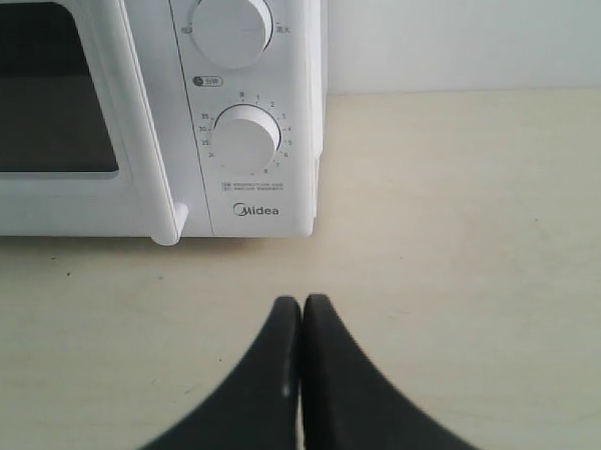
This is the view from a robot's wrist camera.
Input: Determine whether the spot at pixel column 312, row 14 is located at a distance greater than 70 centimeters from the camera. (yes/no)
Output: No
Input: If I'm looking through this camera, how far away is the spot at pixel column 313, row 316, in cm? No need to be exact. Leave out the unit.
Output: 10
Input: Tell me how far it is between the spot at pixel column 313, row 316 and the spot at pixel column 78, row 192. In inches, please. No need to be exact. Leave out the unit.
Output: 12
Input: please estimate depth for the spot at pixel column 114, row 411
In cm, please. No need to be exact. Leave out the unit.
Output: 30
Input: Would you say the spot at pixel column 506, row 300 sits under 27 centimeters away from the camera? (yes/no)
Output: No
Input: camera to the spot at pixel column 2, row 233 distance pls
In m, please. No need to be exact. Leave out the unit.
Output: 0.40
